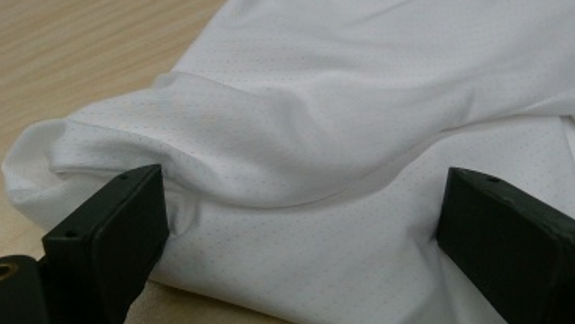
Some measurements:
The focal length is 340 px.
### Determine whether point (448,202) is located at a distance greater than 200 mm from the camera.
No

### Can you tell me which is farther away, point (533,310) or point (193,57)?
Point (193,57)

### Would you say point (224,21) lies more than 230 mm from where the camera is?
No

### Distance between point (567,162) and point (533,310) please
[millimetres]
Around 57 mm

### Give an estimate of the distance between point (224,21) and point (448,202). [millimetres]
Around 103 mm

